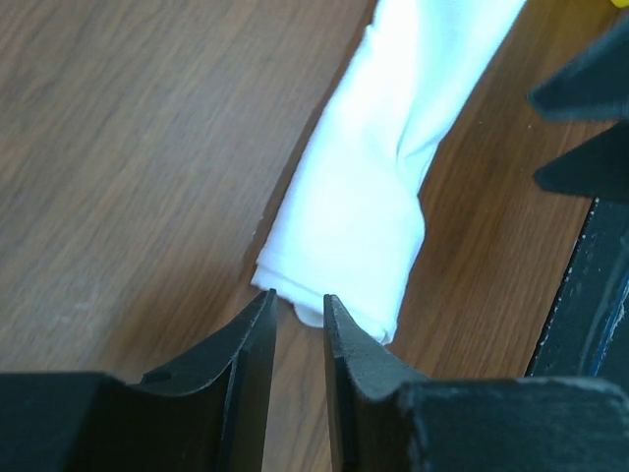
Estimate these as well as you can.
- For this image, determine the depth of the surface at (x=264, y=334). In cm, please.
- About 11.8 centimeters from the camera.
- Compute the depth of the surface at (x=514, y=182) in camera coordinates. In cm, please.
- About 29.4 centimeters.
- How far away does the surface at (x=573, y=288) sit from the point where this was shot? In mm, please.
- Somewhere near 312 millimeters.
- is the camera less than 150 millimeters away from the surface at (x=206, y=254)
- no
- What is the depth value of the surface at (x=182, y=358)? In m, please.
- Its depth is about 0.085 meters.
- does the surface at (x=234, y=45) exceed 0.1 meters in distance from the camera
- yes
